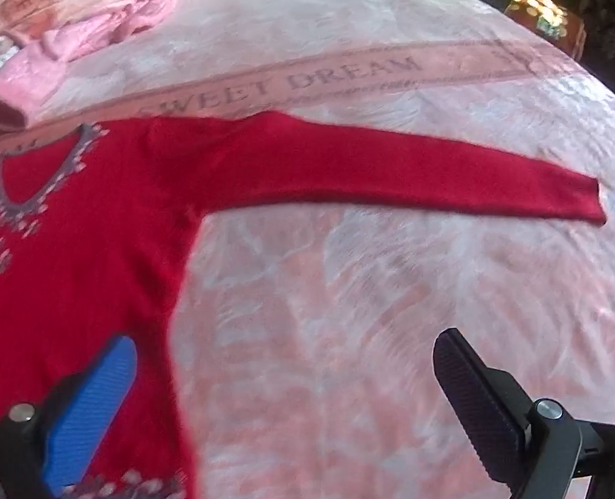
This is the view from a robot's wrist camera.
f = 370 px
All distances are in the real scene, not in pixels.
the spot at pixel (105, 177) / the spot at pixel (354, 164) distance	0.271 m
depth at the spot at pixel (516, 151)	0.381 m
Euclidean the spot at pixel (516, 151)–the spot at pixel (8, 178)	0.661 m
